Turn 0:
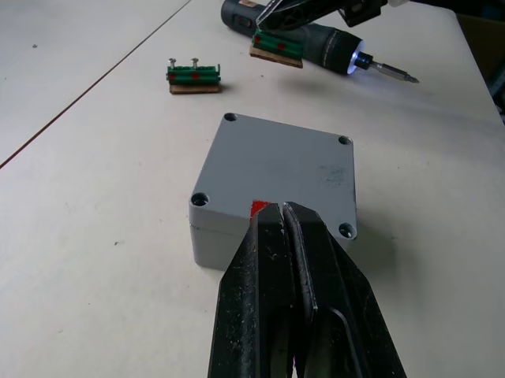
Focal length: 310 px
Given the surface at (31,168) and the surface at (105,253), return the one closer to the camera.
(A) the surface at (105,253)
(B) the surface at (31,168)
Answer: (A) the surface at (105,253)
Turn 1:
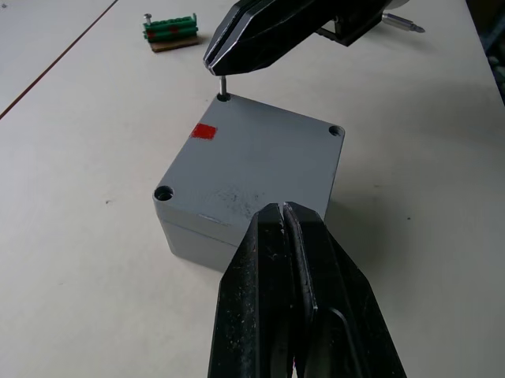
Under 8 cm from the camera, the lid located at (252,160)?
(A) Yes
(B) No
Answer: (B) No
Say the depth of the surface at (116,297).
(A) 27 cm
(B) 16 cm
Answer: (B) 16 cm
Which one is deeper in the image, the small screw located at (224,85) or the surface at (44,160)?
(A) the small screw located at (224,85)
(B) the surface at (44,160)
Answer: (B) the surface at (44,160)
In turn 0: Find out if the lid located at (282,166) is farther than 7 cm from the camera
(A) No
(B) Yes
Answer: (B) Yes
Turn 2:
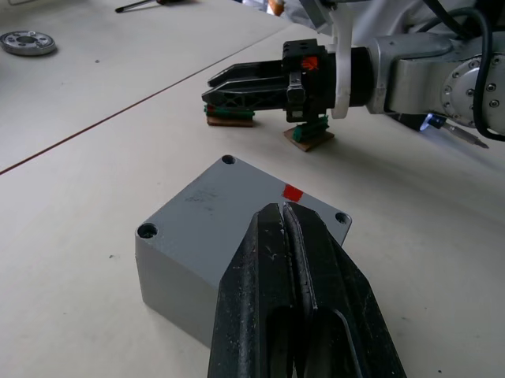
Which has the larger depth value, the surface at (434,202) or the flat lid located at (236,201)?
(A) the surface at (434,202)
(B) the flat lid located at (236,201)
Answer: (A) the surface at (434,202)
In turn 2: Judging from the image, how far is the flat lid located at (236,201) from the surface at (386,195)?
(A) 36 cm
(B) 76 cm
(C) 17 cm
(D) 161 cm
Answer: (C) 17 cm
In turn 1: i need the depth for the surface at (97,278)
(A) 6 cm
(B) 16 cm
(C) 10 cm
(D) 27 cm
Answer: (B) 16 cm
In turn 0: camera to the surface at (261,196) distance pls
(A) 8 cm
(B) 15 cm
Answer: (B) 15 cm
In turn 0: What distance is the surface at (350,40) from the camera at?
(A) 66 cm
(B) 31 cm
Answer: (B) 31 cm
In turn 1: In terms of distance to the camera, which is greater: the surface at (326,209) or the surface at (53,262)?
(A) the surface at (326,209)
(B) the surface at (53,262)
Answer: (B) the surface at (53,262)
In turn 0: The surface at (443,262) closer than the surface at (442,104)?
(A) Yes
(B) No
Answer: (A) Yes
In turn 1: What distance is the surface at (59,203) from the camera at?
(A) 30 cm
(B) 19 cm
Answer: (B) 19 cm
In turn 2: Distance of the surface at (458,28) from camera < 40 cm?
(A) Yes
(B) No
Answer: (A) Yes
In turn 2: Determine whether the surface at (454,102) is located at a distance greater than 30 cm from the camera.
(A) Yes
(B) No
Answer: (B) No
